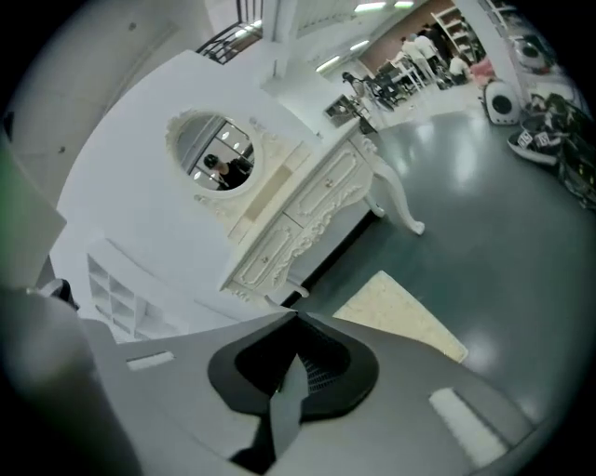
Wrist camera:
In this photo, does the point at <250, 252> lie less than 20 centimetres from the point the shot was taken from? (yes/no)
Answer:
No
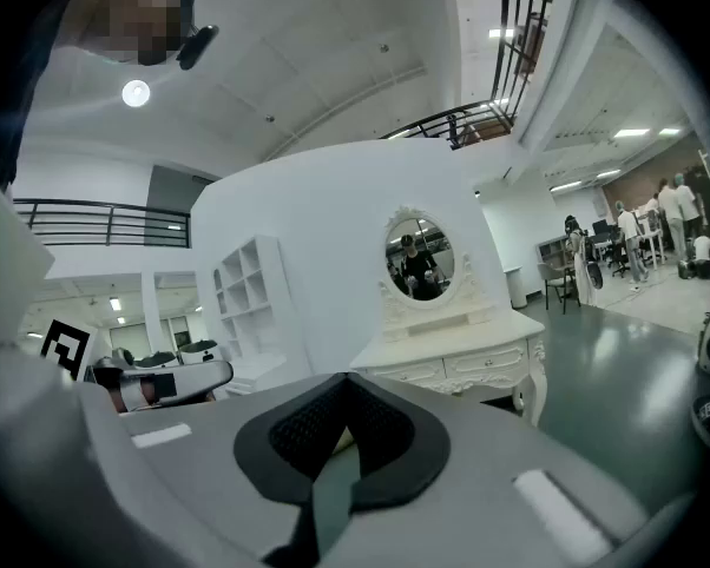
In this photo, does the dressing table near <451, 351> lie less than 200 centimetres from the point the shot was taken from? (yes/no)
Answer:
Yes
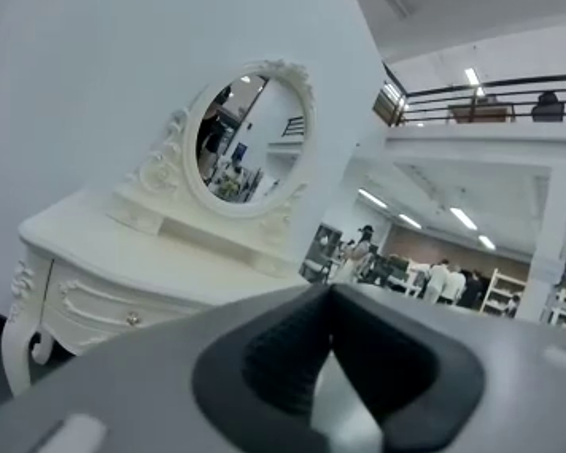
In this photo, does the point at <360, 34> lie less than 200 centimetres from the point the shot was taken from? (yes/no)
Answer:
Yes
